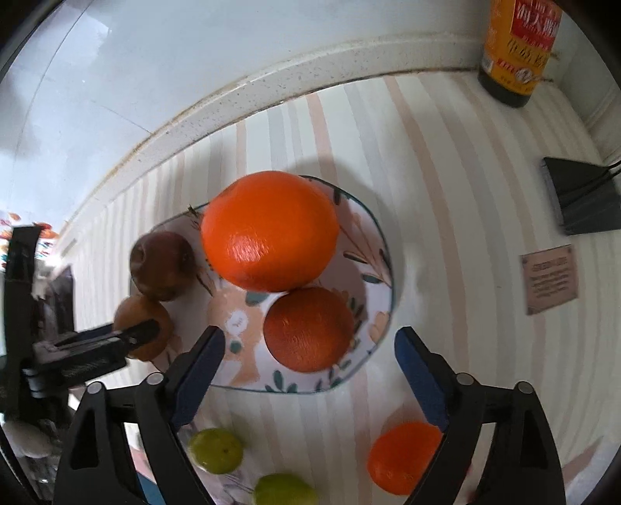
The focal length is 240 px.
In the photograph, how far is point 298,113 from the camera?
0.669 ft

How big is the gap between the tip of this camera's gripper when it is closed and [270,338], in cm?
2.4

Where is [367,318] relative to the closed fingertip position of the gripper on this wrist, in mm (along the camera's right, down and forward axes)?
(37, -1, 20)

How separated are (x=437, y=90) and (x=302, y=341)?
0.248 metres

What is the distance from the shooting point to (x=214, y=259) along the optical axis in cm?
13.1

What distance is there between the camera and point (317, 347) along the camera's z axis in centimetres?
12.1

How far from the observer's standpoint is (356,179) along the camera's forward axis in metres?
0.180

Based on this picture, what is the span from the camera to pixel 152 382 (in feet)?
0.210

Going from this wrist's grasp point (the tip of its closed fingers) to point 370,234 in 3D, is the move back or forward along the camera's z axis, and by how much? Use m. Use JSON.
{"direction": "forward", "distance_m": 0.019}

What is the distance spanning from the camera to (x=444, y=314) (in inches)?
5.90

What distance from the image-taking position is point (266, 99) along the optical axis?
0.209 meters

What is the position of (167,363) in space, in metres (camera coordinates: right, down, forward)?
(-0.146, 0.103, 0.200)

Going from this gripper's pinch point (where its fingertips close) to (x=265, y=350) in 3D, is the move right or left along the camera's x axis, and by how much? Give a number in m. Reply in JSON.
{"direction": "left", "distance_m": 0.036}

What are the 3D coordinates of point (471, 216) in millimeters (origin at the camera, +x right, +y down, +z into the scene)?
(123, -35, 149)

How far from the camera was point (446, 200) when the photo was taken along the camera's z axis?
15.6cm

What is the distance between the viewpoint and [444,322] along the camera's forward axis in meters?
0.149

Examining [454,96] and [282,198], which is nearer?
[282,198]

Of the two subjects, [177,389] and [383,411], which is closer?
[177,389]

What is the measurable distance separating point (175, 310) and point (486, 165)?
32.1 cm

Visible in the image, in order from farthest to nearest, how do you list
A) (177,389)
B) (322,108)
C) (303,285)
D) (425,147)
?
(322,108) > (425,147) > (303,285) > (177,389)

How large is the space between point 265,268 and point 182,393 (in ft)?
0.244

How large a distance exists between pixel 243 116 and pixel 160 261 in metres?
0.180

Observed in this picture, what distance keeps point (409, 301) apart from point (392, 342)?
3.2cm

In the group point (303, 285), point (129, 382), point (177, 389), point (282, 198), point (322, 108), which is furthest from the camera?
point (129, 382)

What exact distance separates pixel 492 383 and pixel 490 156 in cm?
18.5

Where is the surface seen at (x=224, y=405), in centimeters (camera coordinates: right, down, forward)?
(-8.4, 14.1, 19.8)

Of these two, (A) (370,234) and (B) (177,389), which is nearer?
(B) (177,389)
